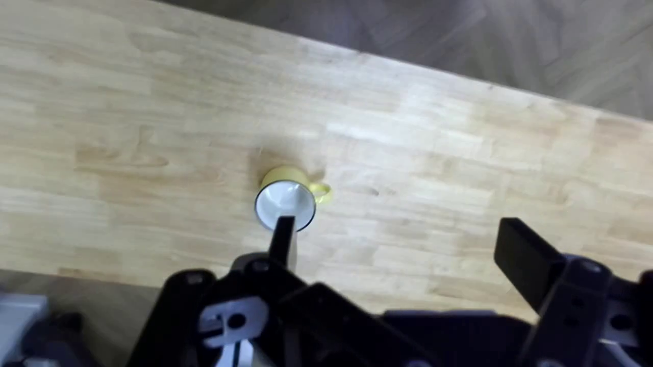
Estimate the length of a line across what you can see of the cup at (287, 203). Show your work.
Physical size ~ 11.0 cm
Edge pixels: (272, 230), (306, 173)
Size in the image = sqrt((306 - 272)**2 + (230 - 173)**2) = 66 px
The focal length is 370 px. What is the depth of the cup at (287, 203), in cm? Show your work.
Depth = focal length * physical size / size in the image = 370 * 11.0 / 66 = 61.7 cm
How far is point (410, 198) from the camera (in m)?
0.702
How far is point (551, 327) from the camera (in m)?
0.082
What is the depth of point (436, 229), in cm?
73.5
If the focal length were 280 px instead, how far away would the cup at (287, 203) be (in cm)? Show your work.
Depth = focal length * physical size / size in the image = 280 * 11.0 / 66 = 46.7 cm
